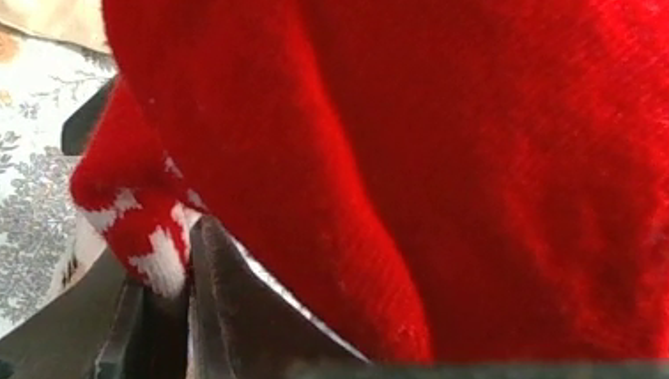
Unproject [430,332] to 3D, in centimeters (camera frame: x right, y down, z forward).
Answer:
(1.0, 1.5, 8.5)

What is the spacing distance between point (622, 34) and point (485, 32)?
11 mm

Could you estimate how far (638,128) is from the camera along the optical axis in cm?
7.2

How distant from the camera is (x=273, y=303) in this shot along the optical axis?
9.6 cm

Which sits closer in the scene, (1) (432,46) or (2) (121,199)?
(1) (432,46)

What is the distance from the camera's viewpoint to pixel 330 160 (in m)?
0.078

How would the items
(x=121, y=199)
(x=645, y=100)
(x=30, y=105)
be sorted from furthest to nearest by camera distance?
(x=30, y=105)
(x=121, y=199)
(x=645, y=100)

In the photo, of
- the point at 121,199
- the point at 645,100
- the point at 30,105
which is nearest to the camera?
the point at 645,100

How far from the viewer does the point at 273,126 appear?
78 mm

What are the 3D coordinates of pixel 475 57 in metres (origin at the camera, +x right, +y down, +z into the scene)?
(0.013, -0.012, 0.073)

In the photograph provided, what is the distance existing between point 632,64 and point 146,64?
4.7cm

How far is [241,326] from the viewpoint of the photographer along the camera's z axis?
0.088 meters

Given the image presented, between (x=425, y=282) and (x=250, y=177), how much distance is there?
2.1 centimetres

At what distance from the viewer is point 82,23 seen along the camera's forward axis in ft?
1.976

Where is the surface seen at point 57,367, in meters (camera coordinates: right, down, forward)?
(-0.027, 0.017, 0.071)

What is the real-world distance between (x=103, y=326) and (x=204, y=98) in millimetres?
29

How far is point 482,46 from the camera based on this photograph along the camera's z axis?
7.2 cm

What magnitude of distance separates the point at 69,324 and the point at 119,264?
19 mm

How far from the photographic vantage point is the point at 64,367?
7.1 centimetres

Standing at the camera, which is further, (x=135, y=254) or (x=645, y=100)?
(x=135, y=254)

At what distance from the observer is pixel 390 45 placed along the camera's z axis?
7.4cm

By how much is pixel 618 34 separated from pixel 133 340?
59 millimetres
